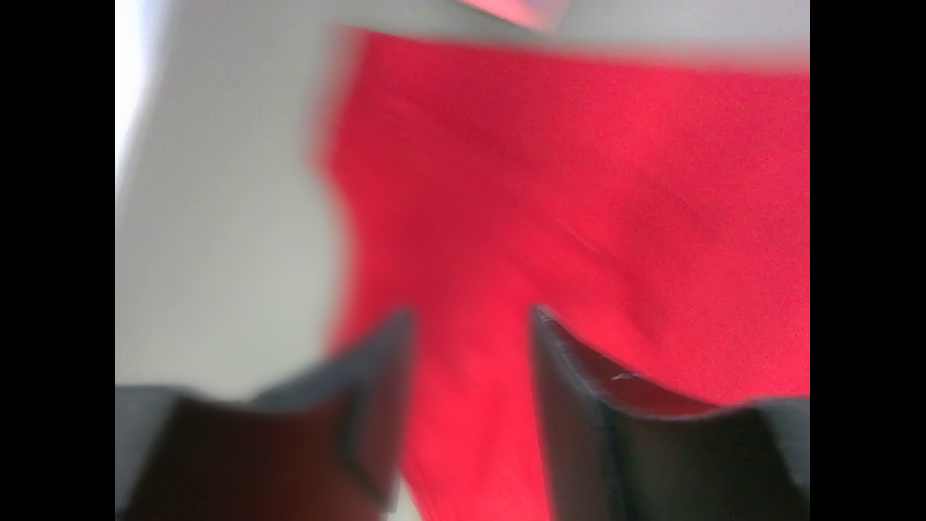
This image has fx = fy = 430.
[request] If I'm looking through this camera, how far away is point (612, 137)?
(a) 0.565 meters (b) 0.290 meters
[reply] (b) 0.290 meters
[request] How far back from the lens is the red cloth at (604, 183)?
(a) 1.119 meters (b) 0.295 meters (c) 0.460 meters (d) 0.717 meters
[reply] (b) 0.295 meters
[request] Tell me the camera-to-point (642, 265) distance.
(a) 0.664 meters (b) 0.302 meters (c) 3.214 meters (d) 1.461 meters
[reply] (b) 0.302 meters
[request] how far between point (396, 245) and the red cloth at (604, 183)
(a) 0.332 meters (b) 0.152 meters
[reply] (b) 0.152 meters
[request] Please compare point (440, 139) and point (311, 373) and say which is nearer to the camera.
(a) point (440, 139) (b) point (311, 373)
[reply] (b) point (311, 373)
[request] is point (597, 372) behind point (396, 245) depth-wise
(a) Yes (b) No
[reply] (b) No
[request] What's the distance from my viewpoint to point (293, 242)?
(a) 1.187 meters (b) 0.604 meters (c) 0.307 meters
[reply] (c) 0.307 meters
